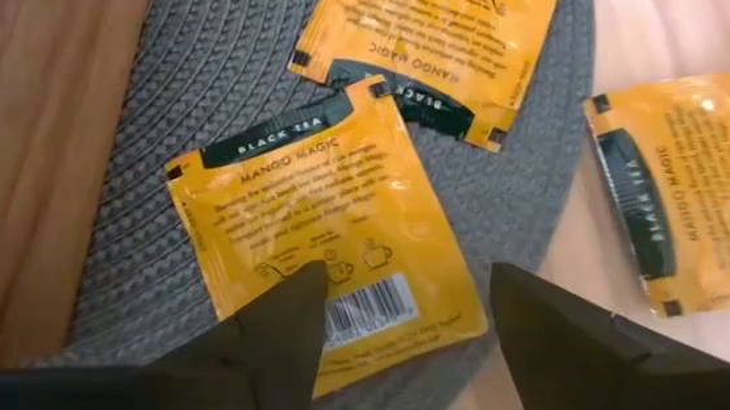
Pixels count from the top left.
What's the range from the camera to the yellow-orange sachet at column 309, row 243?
11.1 centimeters
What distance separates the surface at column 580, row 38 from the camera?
13.1 centimeters
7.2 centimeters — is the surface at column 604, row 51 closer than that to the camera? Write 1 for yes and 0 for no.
0
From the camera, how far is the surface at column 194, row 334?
11.0 centimeters
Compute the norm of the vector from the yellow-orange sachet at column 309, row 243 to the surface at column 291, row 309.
3.6 centimeters
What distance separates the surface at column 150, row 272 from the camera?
11.2 centimeters
